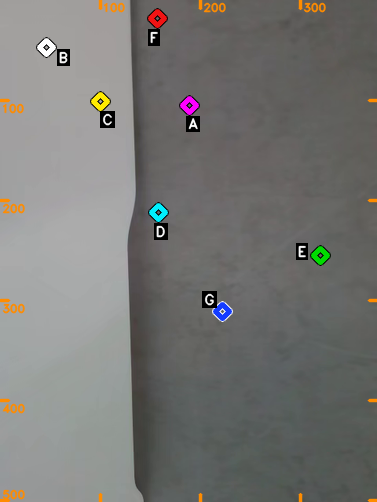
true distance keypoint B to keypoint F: 17.3 cm.
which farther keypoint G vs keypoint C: Keypoint G.
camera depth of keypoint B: 39.0 cm.
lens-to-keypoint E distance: 49.8 cm.
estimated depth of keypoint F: 51.7 cm.
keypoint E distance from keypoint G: 12.9 cm.
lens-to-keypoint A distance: 52.1 cm.
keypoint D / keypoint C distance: 14.6 cm.
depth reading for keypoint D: 55.7 cm.
